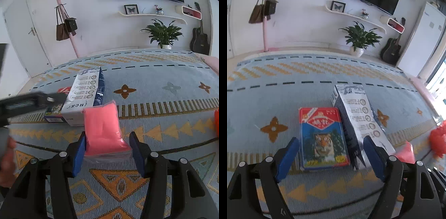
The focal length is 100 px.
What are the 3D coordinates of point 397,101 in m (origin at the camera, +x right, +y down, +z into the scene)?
(0.173, -0.022, 0.258)

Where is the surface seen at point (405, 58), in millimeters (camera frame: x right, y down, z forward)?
(1299, -954, 1448)

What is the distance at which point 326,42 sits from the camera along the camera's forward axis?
1.278 m

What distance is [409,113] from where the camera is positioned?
0.794ft

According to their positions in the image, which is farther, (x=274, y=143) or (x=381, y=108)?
(x=381, y=108)

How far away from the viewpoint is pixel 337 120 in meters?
0.148

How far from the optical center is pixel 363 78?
10.95 inches

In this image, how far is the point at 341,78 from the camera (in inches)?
9.72

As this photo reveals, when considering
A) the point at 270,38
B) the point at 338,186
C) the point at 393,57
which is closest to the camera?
the point at 338,186

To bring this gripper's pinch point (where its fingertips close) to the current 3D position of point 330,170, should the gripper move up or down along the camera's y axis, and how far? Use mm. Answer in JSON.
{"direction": "down", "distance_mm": 43}

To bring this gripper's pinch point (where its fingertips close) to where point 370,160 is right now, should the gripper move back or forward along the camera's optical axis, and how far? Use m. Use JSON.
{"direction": "back", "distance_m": 0.042}

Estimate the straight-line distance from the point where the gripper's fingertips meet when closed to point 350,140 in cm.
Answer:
2.4

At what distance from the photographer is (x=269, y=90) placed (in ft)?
0.562

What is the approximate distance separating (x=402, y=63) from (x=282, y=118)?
213.4 cm

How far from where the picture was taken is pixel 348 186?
4.37 inches

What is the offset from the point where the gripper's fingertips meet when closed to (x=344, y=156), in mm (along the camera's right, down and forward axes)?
(17, 21, -9)

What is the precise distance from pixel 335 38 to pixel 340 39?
0.282 ft

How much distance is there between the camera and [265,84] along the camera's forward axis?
178 millimetres

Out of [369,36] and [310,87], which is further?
[369,36]

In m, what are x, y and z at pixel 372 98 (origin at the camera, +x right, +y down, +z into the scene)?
(0.085, -0.025, 0.232)

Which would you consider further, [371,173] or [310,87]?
[310,87]

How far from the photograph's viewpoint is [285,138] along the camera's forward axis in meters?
0.131

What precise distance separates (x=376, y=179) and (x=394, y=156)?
84mm

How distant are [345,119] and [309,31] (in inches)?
57.83

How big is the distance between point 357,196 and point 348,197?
0.013 metres

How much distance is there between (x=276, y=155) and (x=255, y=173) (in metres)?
0.025

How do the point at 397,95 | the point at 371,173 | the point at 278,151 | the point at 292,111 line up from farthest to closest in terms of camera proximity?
1. the point at 397,95
2. the point at 292,111
3. the point at 371,173
4. the point at 278,151
